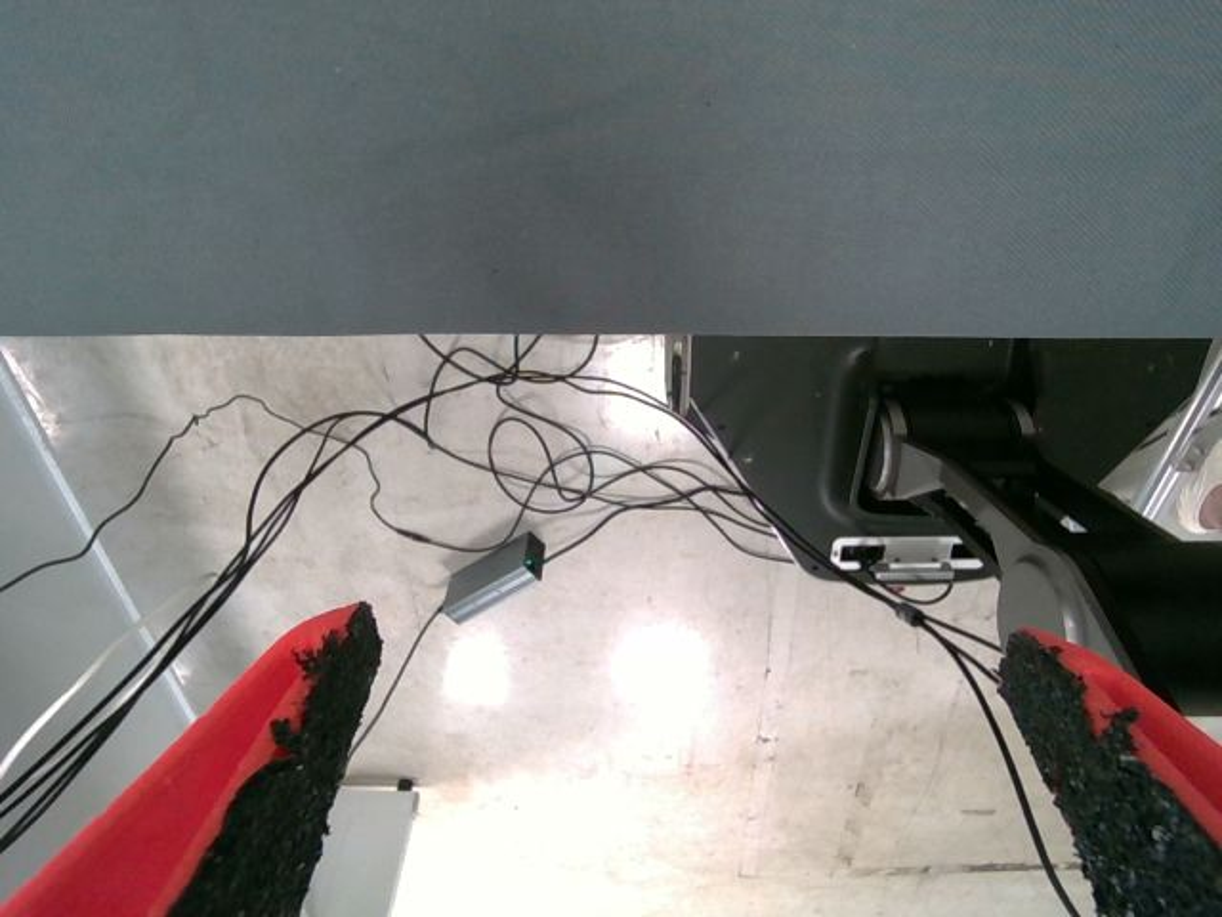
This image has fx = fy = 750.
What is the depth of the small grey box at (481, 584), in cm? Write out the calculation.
Real size: about 22.8 cm
Opposite edges: (439, 608), (544, 549)
Size in the image = sqrt((544 - 439)^2 + (608 - 549)^2) = 120 px
Depth = focal length * real size / size in the image = 750 * 22.8 / 120 = 142.5 cm
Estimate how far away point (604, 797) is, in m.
1.973
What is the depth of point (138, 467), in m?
1.351
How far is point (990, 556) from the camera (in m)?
0.672
